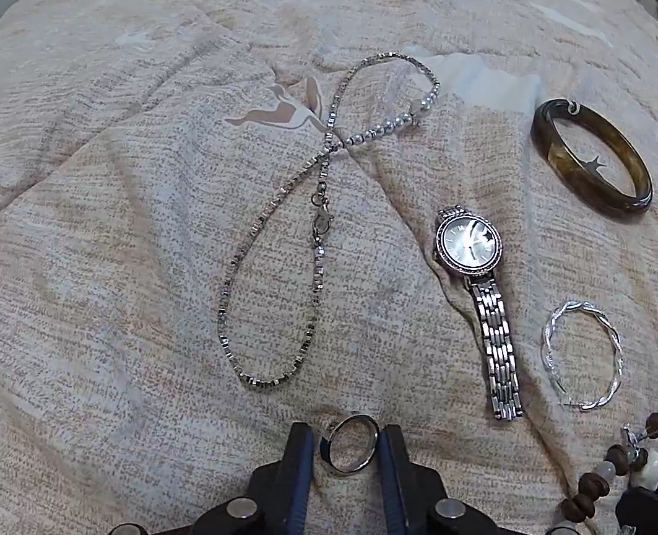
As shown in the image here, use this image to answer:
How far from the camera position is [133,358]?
9.6 centimetres

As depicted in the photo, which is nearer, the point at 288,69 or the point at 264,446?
the point at 264,446

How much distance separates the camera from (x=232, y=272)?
0.363 feet

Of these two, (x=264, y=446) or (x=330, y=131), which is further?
(x=330, y=131)

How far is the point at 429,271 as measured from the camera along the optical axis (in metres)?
0.12

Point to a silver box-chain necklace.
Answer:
(269, 262)

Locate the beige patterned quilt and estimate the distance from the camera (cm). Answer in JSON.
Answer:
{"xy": [88, 287], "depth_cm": 10.4}

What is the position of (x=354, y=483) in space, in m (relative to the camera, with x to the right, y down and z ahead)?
(0.006, 0.056, 0.088)

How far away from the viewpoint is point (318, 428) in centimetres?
9.6

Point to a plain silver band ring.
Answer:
(350, 445)

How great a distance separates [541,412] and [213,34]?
23.6 cm

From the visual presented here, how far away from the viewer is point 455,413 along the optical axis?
0.10 metres

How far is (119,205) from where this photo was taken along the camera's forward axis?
0.12 meters

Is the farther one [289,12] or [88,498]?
[289,12]

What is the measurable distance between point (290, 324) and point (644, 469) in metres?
0.14

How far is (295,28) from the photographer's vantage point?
0.622 ft

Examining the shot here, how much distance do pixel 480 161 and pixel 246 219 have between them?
3.66 inches

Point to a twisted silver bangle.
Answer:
(581,353)

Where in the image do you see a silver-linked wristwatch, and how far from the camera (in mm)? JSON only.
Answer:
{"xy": [479, 287], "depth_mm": 116}

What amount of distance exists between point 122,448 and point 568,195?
0.19 metres

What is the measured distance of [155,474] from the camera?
0.08m

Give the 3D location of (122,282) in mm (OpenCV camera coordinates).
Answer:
(-64, 2, 106)
